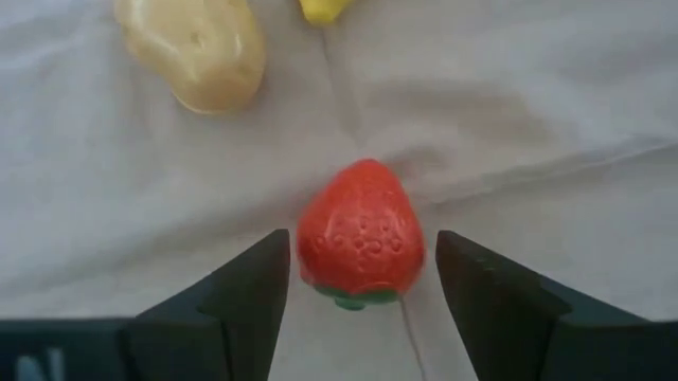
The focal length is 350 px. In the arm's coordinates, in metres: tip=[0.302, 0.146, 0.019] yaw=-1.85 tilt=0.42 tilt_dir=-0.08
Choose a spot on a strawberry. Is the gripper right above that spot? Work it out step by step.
Strawberry: at (361, 236)
Where the gripper would land: (370, 248)
Gap right in the image ≈ -0.002 m
Gap up in the image ≈ 0.004 m
Image right, in the arm's axes = (cos(yaw), sin(yaw)) = (cos(-1.85), sin(-1.85)) = (-0.276, -0.961)
Image up, in the arm's axes = (-sin(yaw), cos(yaw)) = (0.961, -0.276)
Move = gap right · image right + gap up · image up = -0.002 · (-0.276, -0.961) + 0.004 · (0.961, -0.276) = (0.004, 0.001) m
New position = tip + move = (0.302, 0.146) + (0.004, 0.001) = (0.306, 0.147) m
Distance to move = √(0.004² + 0.001²) = 0.004 m
Lined up (within 0.02 m)? 0.004 < 0.02, so yes
